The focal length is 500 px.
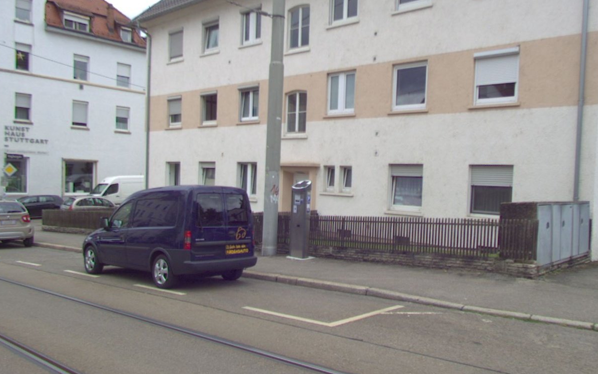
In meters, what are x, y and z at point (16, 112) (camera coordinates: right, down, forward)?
(-18.84, -4.85, 33.98)

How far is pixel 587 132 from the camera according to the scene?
11200mm

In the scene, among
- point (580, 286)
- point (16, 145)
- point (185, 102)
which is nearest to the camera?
point (580, 286)

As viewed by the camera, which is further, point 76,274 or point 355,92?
point 355,92

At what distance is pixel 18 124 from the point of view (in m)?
33.4

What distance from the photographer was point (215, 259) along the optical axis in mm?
8456

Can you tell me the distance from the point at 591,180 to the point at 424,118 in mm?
4570

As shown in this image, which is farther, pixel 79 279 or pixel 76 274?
pixel 76 274

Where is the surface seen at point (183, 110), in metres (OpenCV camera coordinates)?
(-5.08, -3.27, 22.15)

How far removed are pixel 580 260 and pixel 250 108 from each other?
12690 millimetres

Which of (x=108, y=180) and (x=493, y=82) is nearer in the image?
(x=493, y=82)

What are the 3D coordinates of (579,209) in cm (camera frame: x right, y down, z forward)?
(580, 45, 1012)

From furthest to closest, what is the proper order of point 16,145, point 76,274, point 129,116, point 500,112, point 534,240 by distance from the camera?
point 129,116
point 16,145
point 500,112
point 76,274
point 534,240

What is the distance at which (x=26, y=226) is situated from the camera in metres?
16.9

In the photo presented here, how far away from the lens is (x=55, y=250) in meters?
16.2

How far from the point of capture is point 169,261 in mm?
8367

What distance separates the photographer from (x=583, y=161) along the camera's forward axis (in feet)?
36.8

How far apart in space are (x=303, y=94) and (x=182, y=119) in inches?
257

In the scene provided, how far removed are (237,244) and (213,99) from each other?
14874 millimetres

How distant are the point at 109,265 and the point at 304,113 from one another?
927 cm

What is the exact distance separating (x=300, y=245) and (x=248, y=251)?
15.8 feet

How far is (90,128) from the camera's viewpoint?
36.9 m

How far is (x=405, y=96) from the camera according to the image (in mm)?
15802
